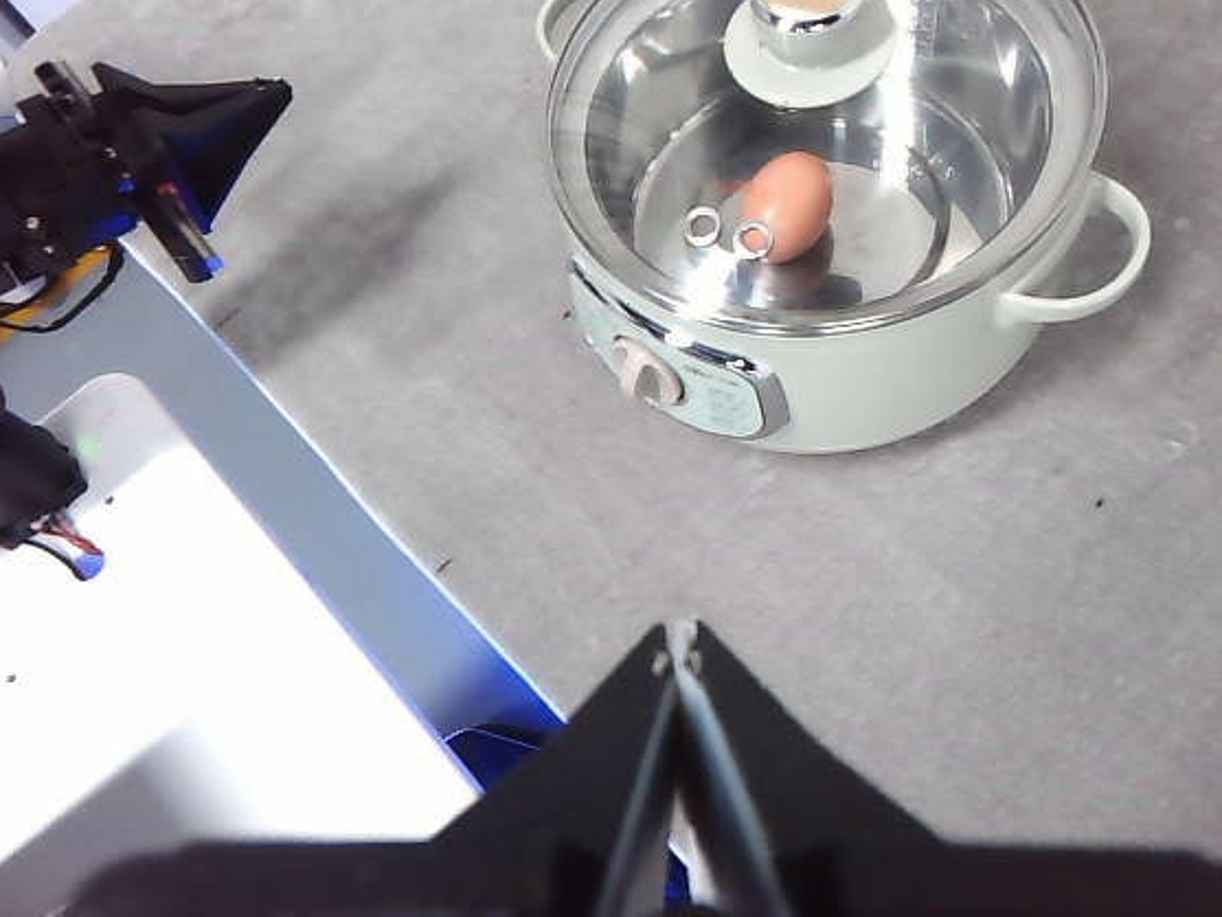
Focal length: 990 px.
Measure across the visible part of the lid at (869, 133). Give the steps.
Physical span ~ 23.2 cm
Edge pixels: (549, 133), (1100, 133)
Apparent span = 1100 - 549 = 551 px
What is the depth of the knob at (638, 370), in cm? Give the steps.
Physical span ~ 3.8 cm
Edge pixels: (612, 344), (672, 404)
Apparent span = sqrt((672 - 612)**2 + (404 - 344)**2) = 85 px
Depth = focal length * physical span / apparent span = 990 * 3.8 / 85 = 44.3 cm
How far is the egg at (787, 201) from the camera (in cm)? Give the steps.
Physical span ~ 5.0 cm
Edge pixels: (779, 261), (794, 153)
Apparent span = sqrt((794 - 779)**2 + (261 - 153)**2) = 109 px
Depth = focal length * physical span / apparent span = 990 * 5.0 / 109 = 45.4 cm
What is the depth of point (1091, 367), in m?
0.505
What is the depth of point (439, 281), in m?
0.584
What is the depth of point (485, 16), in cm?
66.3
